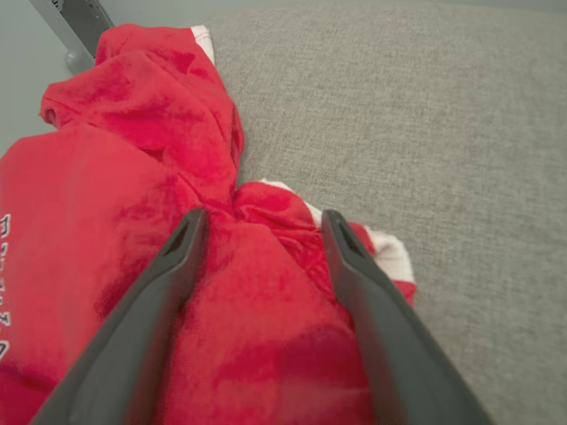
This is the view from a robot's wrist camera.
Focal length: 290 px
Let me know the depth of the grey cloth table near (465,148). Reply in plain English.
In camera coordinates, the grey cloth table near (465,148) has a depth of 113 mm.
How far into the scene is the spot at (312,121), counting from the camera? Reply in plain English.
In this image, the depth of the spot at (312,121) is roughly 131 mm.
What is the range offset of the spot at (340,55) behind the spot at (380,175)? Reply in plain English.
Compared with the spot at (380,175), the spot at (340,55) is farther from the lens by 41 mm.
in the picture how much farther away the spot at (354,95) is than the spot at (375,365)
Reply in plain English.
The range offset of the spot at (354,95) beyond the spot at (375,365) is 66 mm.
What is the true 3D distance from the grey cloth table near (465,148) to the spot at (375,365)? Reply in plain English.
Measured point to point, the grey cloth table near (465,148) and the spot at (375,365) are 88 mm apart.
